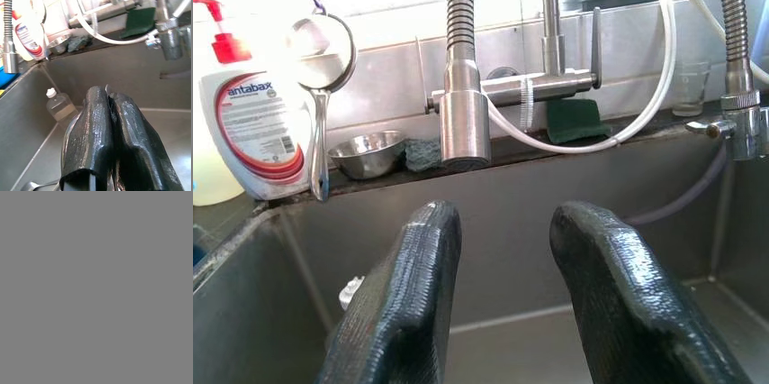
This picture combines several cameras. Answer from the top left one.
[request] How far off is the spot at [1, 77] from whoever took this picture?
[reply] approximately 464mm
[request] How far away from the viewer does the spot at [7, 130] sit?
[reply] approximately 447mm
[request] How far is the spot at [7, 130] away from the spot at [35, 110]?
[reply] approximately 109mm
